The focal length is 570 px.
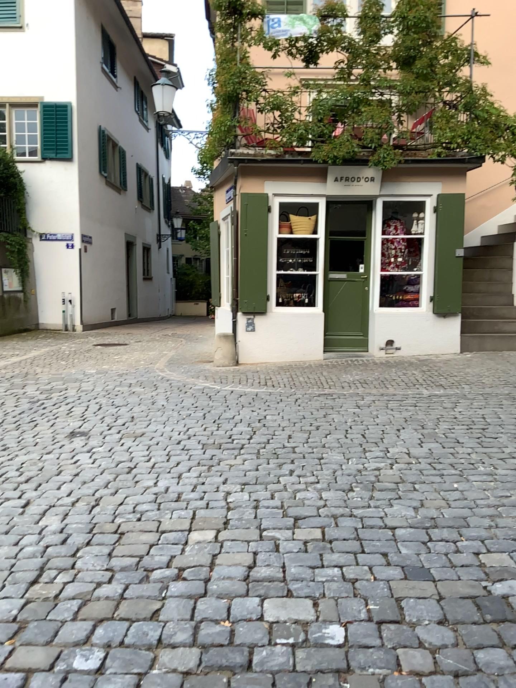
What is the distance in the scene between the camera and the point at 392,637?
2109 millimetres

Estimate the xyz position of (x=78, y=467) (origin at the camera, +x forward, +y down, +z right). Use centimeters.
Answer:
(399, 88, -127)

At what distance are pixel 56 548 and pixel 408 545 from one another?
174 cm

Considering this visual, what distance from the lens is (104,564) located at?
2.67m

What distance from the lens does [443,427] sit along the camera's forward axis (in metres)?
4.78

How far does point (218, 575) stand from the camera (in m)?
2.55

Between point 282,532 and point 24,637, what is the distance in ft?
4.20

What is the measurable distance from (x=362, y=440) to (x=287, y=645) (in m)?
2.54

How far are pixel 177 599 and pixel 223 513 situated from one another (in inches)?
32.5

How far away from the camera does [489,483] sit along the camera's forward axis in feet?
11.6

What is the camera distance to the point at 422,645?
206 centimetres

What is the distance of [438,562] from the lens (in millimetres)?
2633

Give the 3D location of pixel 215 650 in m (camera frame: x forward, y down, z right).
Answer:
(2.05, 1.11, -0.16)

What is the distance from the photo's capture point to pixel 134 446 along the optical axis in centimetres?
445

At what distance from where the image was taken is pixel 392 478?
3666 millimetres

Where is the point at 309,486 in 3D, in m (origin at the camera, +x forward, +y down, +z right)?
(3.56, 0.90, 0.31)
